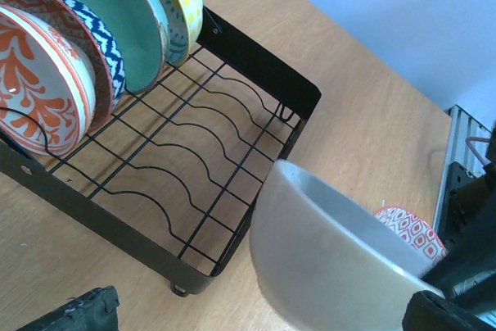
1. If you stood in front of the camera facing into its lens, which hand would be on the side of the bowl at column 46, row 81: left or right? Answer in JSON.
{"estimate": "right"}
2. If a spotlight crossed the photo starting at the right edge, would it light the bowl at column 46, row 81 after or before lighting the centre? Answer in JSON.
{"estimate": "after"}
